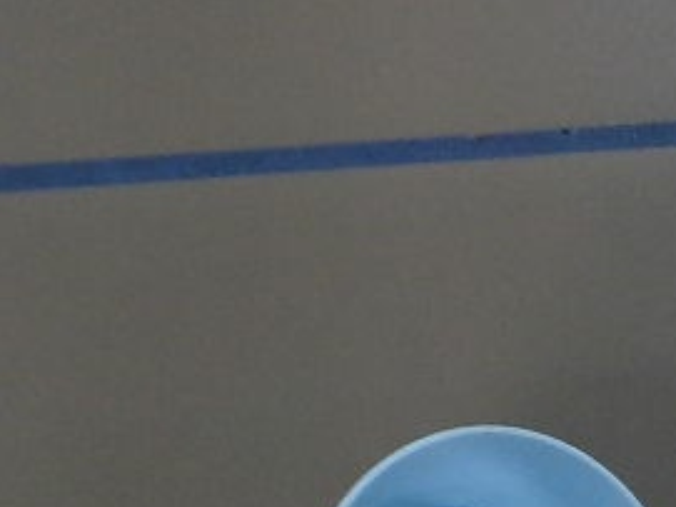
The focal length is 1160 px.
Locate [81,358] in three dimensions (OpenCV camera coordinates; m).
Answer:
(-0.074, 0.030, 0.347)

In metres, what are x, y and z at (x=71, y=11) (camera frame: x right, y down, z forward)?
(-0.090, -0.082, 0.396)

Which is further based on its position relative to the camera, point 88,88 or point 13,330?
point 88,88

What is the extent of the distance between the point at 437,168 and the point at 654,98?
0.080m

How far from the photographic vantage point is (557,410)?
13.42 inches

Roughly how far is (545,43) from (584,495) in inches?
7.16

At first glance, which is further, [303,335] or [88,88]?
[88,88]

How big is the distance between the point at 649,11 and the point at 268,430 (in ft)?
0.650

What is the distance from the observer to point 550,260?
14.20 inches

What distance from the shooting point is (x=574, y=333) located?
1.150 ft

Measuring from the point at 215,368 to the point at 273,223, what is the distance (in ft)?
0.161

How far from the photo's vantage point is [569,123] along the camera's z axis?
15.01 inches

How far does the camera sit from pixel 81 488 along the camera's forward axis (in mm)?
332

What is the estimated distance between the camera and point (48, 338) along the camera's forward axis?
350 mm

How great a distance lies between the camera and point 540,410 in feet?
1.118

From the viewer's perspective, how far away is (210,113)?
0.381 m

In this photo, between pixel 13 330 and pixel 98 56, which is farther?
pixel 98 56

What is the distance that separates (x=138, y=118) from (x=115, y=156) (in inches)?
0.59

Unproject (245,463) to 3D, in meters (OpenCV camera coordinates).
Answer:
(-0.025, 0.058, 0.335)

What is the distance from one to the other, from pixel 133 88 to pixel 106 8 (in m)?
0.034

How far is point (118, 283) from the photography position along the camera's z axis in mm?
357
